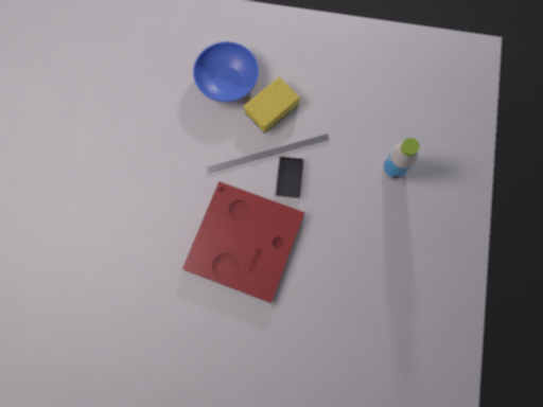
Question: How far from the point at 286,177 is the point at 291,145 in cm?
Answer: 7 centimetres

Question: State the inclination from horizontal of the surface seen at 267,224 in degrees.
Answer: 0°

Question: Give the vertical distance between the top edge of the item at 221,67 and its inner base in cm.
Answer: 3 centimetres

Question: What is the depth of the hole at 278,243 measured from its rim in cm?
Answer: 1 centimetre

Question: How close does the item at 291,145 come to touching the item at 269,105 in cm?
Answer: 4 centimetres

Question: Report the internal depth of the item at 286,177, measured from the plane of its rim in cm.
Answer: 1 centimetre

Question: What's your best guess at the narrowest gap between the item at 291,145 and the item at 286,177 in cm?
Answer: 1 centimetre

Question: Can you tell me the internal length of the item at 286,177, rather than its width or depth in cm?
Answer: 7 centimetres

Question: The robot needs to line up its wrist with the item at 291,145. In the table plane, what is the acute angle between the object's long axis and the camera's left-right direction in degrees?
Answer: 16°

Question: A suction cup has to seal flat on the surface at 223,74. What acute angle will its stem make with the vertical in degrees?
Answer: 1°

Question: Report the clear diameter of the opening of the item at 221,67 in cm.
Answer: 12 centimetres

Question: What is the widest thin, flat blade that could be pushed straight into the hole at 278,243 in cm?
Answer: 2 centimetres

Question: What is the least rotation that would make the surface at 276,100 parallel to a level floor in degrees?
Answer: 0°

